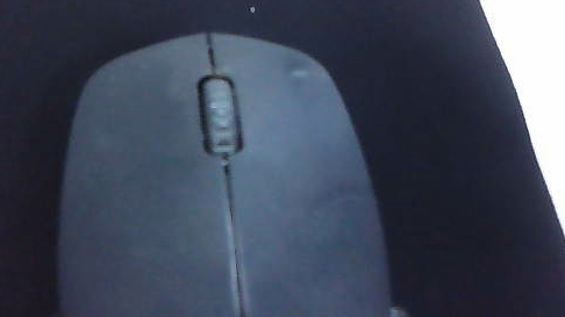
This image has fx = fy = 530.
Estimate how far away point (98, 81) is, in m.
0.110
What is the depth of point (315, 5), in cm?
16.4
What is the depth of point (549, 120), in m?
0.187
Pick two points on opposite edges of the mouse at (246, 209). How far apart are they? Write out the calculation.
Real span ≈ 6.0 cm
Opposite edges: (61, 209), (377, 209)
Apparent span = 377 − 61 = 316 px
